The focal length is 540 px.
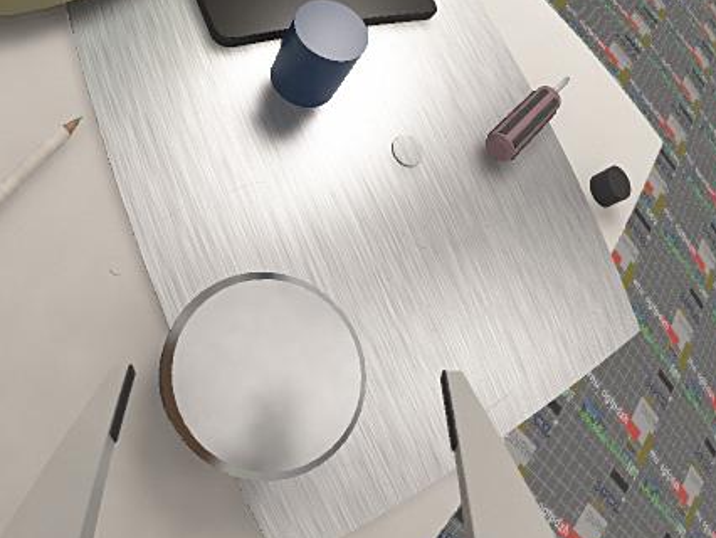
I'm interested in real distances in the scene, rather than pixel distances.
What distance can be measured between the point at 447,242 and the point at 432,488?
133 mm

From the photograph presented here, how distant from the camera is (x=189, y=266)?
23.8cm

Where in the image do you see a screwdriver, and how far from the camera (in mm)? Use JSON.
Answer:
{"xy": [523, 123], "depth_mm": 316}

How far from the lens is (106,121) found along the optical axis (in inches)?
9.32

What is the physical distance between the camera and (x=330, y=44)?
0.242m

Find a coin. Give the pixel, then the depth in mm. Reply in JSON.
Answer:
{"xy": [407, 150], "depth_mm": 298}

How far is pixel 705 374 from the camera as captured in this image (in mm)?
1632

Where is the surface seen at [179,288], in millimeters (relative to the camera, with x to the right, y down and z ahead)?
(-80, 9, 234)

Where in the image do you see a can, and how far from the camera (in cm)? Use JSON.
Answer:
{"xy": [263, 377], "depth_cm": 20.5}

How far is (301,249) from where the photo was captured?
261 mm

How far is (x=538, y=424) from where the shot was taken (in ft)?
4.227

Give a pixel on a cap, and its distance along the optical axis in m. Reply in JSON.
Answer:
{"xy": [610, 187], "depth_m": 0.344}

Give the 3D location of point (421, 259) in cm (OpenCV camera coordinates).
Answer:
(3.4, -0.5, 28.7)

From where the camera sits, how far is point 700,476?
152.0 centimetres

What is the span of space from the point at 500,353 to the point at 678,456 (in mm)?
1645

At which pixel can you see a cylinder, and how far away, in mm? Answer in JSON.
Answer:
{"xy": [318, 52], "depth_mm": 238}

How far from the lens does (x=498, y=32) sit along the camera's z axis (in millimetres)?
361
